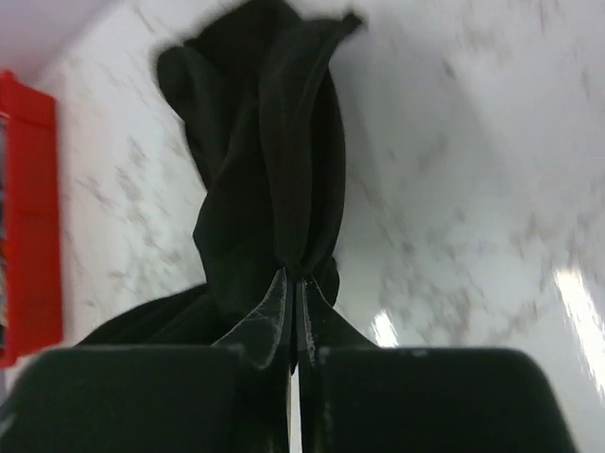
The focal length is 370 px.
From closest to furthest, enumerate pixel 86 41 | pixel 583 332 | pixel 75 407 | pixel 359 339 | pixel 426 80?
pixel 75 407, pixel 359 339, pixel 583 332, pixel 426 80, pixel 86 41

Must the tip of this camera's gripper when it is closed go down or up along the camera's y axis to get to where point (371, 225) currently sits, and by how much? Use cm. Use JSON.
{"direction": "up", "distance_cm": 2.3}

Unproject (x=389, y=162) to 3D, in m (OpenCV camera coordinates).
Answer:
(0.073, -0.053, 0.302)

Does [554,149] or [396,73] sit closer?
[554,149]

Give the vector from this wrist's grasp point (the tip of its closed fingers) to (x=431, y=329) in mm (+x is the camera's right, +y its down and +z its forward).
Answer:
(102, 58, 133)

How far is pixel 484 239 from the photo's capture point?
26.5 cm

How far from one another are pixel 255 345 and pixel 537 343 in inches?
9.69

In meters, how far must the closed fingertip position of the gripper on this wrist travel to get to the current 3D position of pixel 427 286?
0.170

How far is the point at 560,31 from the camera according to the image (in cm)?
24.7

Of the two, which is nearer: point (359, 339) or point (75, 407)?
point (75, 407)

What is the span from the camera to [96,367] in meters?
0.033

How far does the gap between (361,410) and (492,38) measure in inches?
12.30

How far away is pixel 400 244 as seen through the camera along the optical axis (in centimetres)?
29.6

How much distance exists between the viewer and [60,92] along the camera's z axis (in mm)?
559

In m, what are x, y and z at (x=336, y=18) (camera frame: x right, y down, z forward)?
(0.032, -0.189, 0.330)

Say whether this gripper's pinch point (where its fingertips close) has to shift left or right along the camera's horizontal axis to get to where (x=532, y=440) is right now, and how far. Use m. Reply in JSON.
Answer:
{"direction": "right", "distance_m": 0.020}

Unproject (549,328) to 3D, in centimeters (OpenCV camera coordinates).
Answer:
(16.6, 6.8, 24.4)

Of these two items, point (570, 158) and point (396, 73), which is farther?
point (396, 73)

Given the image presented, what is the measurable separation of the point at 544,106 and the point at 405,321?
18.3 cm

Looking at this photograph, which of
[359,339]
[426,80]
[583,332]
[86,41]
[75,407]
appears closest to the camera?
[75,407]

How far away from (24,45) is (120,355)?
28.48 inches

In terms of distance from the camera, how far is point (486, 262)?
0.264 meters

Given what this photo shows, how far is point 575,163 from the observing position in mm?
240

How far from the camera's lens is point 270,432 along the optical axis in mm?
61

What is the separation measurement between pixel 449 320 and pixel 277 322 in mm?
223

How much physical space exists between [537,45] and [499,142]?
6.9 cm

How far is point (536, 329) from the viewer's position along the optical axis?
0.248 m
